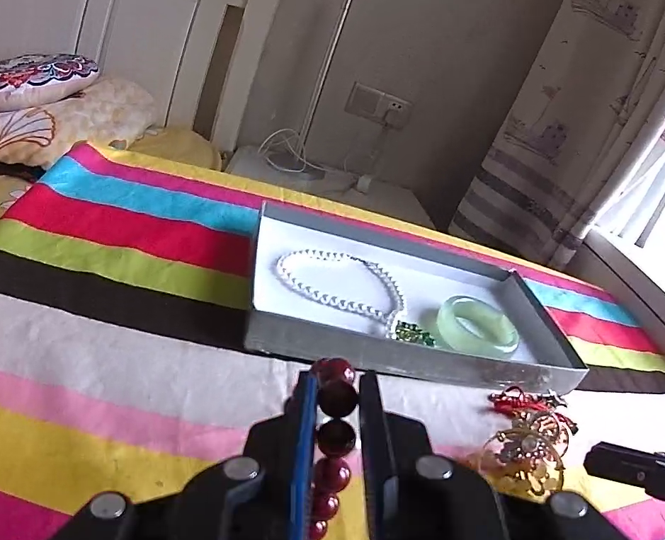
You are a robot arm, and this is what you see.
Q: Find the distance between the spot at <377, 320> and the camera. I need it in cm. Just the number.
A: 34.4
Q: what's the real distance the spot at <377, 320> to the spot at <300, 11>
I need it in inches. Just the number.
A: 38.6
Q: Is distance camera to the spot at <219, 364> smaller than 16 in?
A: Yes
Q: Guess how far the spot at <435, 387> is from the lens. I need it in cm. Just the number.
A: 30.2
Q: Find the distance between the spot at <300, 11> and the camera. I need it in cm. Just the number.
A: 100.1
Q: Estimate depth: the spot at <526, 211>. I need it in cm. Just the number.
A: 93.4
